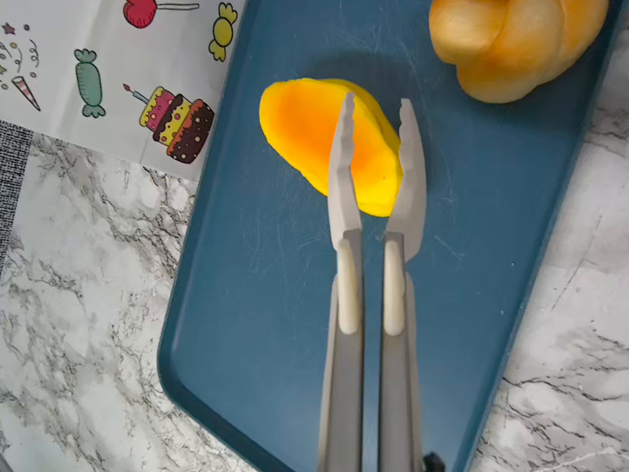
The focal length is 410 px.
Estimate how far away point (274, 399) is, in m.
0.312
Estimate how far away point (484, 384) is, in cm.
24.1
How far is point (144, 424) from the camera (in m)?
0.389
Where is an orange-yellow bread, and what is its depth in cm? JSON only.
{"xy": [521, 3], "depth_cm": 20.3}
